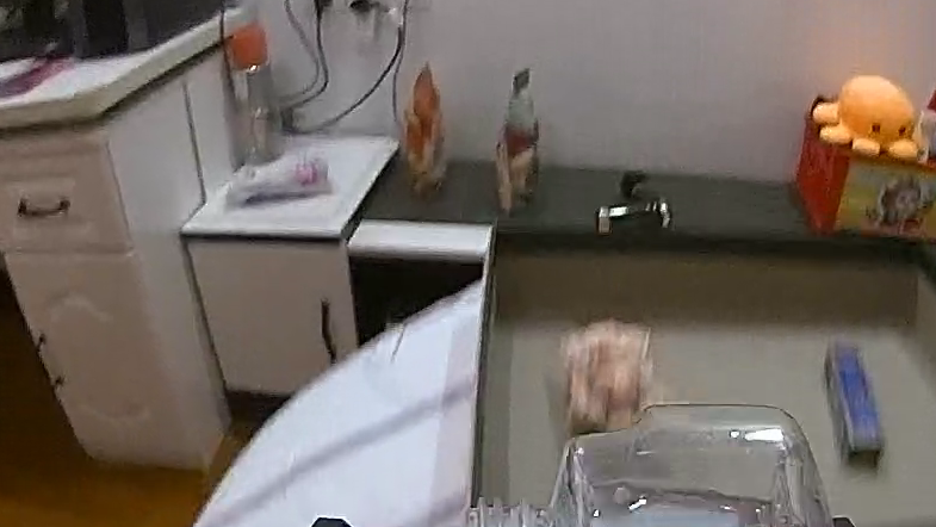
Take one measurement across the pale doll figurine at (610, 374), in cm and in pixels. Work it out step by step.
Real span ≈ 4.2 cm
Opposite edges: (565, 379), (651, 371)
Apparent span = √((651 − 565)² + (379 − 371)²) = 86 px
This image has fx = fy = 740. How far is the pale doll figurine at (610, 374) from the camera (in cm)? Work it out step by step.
Depth = focal length × real span / apparent span = 740 × 4.2 / 86 = 36.1 cm
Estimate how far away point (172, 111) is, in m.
1.04
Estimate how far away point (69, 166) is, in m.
0.87
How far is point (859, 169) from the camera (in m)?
1.20
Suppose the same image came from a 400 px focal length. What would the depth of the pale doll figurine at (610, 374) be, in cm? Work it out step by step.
Depth = focal length × real span / apparent span = 400 × 4.2 / 86 = 19.5 cm
